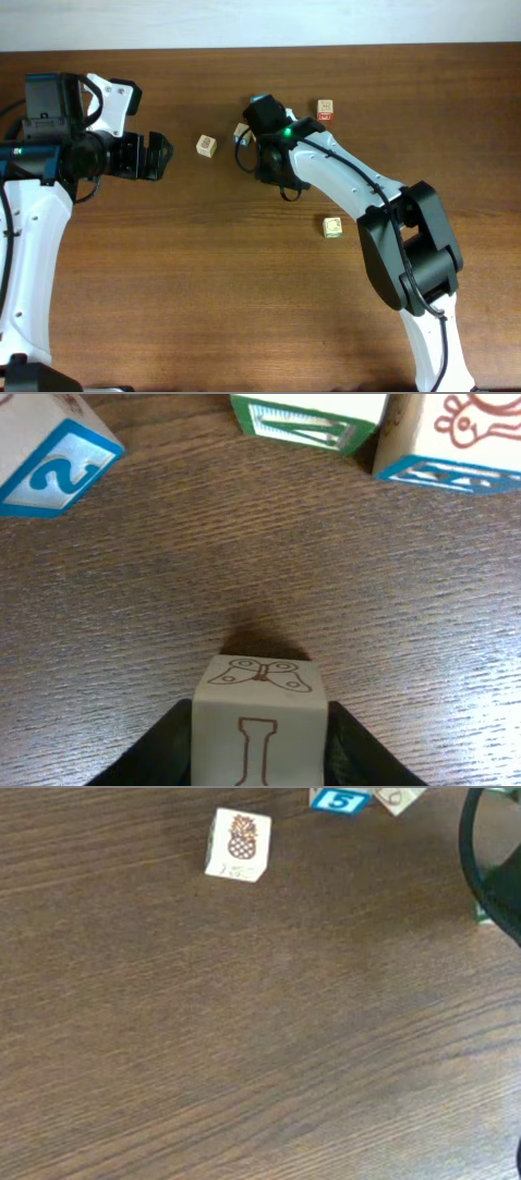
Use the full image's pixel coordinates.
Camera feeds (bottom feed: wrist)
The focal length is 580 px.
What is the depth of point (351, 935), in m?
0.34
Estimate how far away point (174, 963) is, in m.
0.32
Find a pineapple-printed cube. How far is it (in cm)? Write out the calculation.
Pixel: (237, 845)
Endpoints: (234, 880), (244, 812)
Size in pixels = sqrt((244 - 234)^2 + (880 - 812)^2) = 69 px
Real size: about 3.8 cm
Depth = focal length * real size / size in pixels = 580 * 3.8 / 69 = 31.9 cm
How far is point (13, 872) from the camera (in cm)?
31.7
